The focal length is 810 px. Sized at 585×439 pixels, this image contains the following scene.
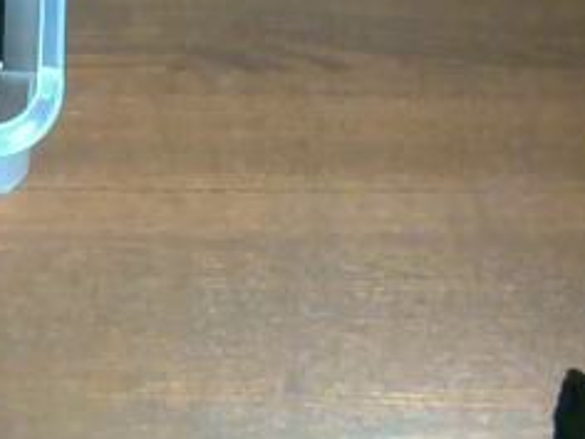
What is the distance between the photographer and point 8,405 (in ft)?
1.287

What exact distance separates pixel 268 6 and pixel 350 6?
1.98 inches

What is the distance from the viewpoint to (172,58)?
0.460 m

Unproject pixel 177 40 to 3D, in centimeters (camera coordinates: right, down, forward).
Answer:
(-6.7, -10.4, 46.3)

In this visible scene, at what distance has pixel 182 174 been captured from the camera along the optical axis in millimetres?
445

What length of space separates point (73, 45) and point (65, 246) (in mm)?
118

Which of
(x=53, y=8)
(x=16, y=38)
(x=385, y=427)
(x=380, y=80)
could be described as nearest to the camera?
(x=53, y=8)

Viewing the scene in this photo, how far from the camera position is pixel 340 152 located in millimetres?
474

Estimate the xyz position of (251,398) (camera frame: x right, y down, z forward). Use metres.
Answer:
(-0.023, 0.091, 0.428)

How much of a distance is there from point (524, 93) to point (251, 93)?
16.4 centimetres

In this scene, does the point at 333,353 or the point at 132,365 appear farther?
the point at 333,353

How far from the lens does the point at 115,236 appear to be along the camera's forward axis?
42.7cm

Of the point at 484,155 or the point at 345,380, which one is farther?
the point at 484,155

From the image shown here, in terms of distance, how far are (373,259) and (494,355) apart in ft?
0.259

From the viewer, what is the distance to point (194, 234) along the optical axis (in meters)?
0.439

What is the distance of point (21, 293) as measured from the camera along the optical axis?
1.331ft

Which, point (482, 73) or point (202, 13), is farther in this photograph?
point (482, 73)

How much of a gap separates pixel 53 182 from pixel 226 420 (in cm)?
15.3

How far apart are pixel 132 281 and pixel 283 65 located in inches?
6.13

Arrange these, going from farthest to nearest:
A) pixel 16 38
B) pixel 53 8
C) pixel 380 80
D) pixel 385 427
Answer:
pixel 380 80 → pixel 385 427 → pixel 16 38 → pixel 53 8

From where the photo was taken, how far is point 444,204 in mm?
483

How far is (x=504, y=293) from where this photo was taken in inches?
18.88

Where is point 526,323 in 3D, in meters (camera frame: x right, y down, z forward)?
(0.121, 0.054, 0.479)
